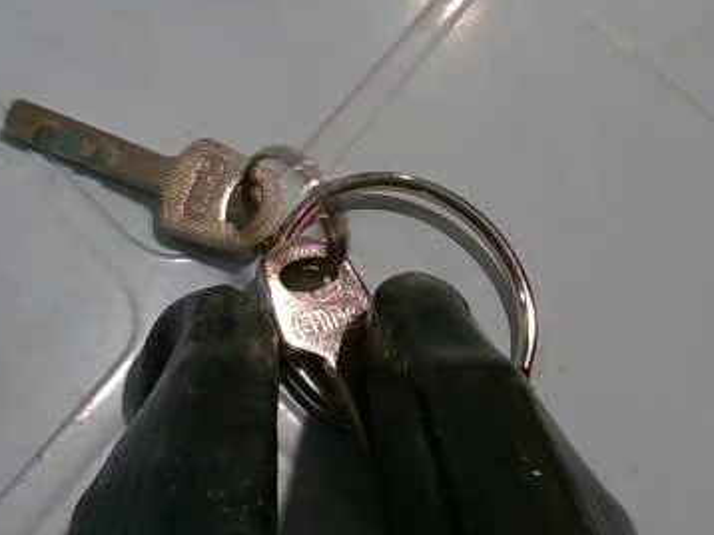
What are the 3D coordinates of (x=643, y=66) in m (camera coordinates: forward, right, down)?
(0.166, 0.055, -0.039)

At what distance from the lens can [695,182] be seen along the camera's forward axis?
0.508 ft

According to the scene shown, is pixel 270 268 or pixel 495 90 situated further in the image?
pixel 495 90

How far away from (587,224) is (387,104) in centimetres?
3.9

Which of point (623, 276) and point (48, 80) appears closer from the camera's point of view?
point (48, 80)

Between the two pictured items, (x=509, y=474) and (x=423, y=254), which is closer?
(x=509, y=474)

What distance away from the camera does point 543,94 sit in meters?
0.15

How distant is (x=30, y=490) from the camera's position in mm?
91

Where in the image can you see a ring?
(276, 214)

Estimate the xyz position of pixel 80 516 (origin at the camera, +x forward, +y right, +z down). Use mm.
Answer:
(74, -26, 24)

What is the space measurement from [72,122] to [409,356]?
0.06 meters

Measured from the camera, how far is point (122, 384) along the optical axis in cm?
10.1

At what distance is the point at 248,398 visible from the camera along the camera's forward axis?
82mm

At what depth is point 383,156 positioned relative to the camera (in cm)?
13.2

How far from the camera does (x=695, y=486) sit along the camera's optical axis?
0.404 feet

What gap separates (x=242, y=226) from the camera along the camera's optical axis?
115 millimetres

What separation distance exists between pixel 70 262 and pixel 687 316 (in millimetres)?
97

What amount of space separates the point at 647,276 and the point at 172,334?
0.08 metres
